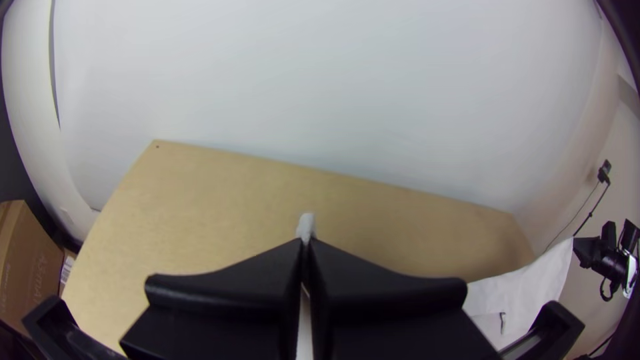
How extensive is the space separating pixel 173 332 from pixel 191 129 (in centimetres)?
47.0

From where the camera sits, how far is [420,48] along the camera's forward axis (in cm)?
34.0

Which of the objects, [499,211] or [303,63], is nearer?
[303,63]

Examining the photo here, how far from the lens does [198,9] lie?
0.897 feet

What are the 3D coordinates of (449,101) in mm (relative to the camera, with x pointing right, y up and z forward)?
(316, 180, 412)

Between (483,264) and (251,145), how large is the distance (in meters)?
0.60

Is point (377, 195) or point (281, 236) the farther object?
point (377, 195)

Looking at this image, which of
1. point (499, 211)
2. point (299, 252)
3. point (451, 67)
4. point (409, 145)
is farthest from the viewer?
point (499, 211)

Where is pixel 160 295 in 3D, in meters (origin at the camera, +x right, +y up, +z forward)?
(-0.030, -0.023, 0.036)

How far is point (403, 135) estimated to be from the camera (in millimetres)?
470

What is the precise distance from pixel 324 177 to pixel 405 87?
9.90 inches

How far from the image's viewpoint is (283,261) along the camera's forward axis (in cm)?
7.0

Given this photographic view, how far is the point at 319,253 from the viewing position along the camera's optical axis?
0.251 ft

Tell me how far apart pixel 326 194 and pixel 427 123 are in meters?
0.28

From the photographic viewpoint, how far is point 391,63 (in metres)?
0.36

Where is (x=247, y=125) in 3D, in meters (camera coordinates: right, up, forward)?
(-0.114, 0.112, 0.437)

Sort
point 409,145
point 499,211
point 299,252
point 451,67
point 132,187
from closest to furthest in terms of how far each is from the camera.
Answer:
point 299,252 → point 132,187 → point 451,67 → point 409,145 → point 499,211

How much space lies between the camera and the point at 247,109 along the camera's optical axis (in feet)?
1.35

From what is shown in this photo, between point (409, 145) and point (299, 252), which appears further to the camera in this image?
point (409, 145)

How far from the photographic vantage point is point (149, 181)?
1.131 ft

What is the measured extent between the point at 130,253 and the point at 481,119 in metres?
0.76

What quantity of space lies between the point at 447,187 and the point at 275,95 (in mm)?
535

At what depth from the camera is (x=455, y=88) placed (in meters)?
0.39
